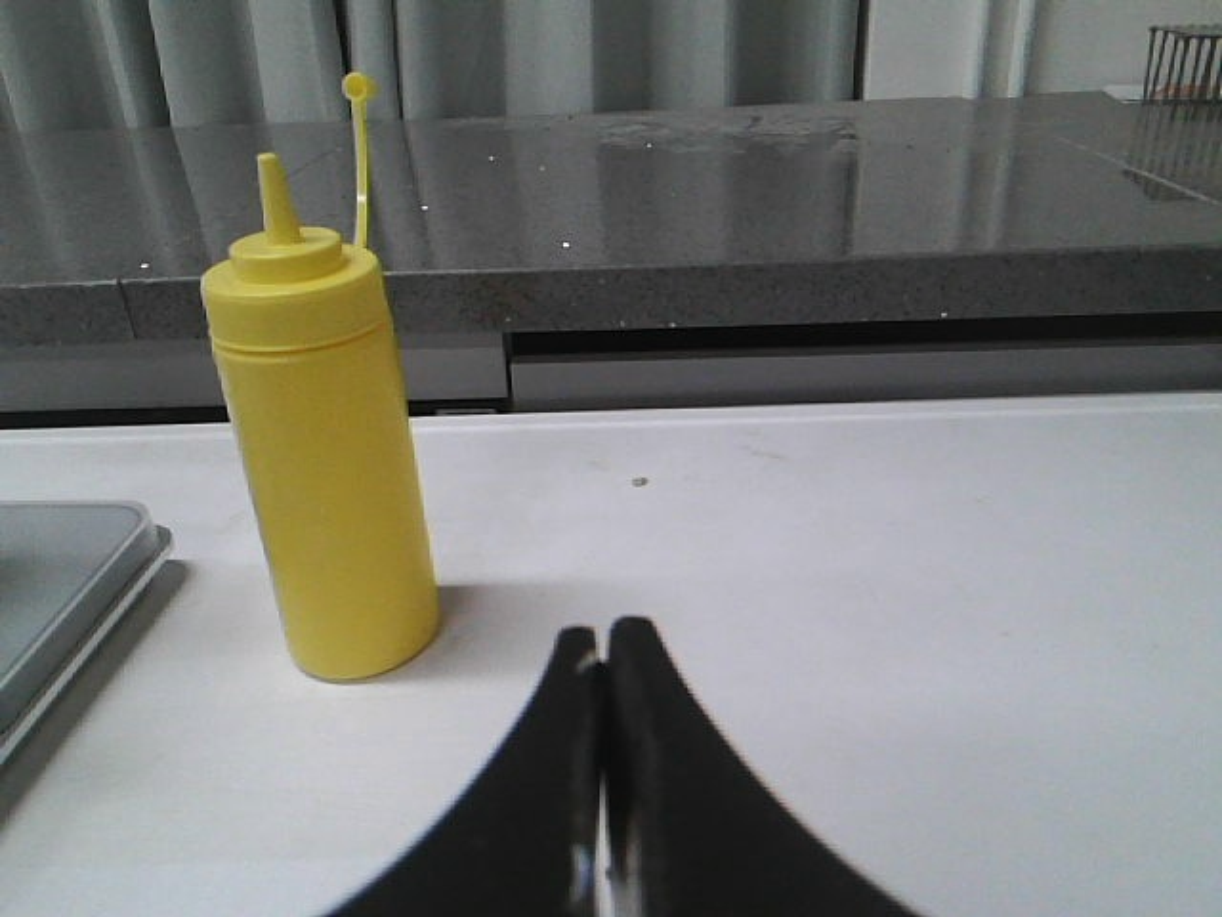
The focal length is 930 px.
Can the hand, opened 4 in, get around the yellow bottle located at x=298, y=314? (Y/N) Y
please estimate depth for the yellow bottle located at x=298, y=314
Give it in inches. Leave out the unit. 11.9
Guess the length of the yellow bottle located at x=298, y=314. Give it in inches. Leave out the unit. 7.7
